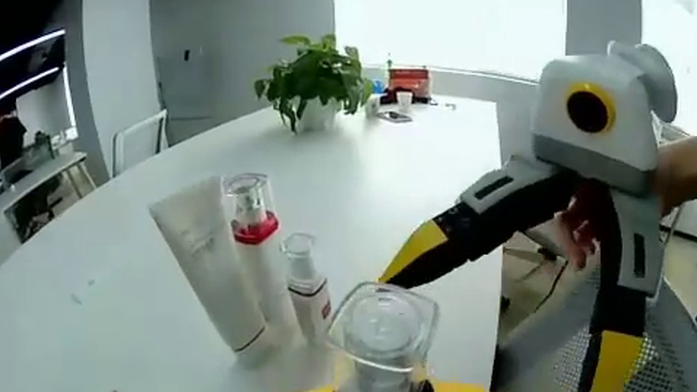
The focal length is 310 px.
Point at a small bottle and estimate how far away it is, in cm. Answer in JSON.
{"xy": [310, 294], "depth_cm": 25.1}
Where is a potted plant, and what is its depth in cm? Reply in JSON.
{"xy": [310, 88], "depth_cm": 85.1}
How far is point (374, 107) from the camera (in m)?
1.176
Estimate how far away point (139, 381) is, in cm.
24.2
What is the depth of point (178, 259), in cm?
19.0
